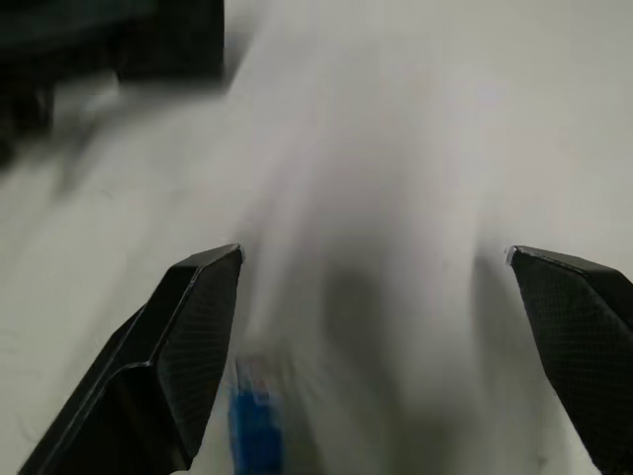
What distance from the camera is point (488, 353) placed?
105 millimetres

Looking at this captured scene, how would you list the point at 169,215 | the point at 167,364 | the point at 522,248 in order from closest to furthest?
1. the point at 167,364
2. the point at 522,248
3. the point at 169,215

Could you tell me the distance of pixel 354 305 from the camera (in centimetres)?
11.8

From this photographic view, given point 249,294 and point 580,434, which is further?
point 249,294

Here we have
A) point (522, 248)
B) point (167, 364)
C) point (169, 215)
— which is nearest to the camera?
point (167, 364)

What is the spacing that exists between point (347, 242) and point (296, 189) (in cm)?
3.0

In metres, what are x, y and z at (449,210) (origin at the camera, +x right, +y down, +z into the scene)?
(0.047, -0.009, 0.134)

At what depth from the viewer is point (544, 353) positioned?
84 millimetres

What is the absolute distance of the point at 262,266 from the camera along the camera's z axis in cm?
12.7

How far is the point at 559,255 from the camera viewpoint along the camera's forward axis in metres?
0.087

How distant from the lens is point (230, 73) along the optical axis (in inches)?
7.06

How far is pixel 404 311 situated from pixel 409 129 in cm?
7.6

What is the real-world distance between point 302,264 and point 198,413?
6.3 centimetres

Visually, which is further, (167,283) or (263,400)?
(263,400)

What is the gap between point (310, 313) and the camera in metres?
0.117

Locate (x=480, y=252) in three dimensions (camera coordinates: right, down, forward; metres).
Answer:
(0.053, 0.005, 0.124)

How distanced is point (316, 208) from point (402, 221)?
0.099 feet

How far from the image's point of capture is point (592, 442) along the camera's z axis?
2.69 inches

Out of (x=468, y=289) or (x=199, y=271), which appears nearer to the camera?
(x=199, y=271)

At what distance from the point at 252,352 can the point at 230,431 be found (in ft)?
0.069

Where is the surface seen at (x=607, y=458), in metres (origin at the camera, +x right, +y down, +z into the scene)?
(0.050, 0.037, 0.065)

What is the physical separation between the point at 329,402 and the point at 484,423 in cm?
3.8

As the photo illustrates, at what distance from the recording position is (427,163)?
0.145m
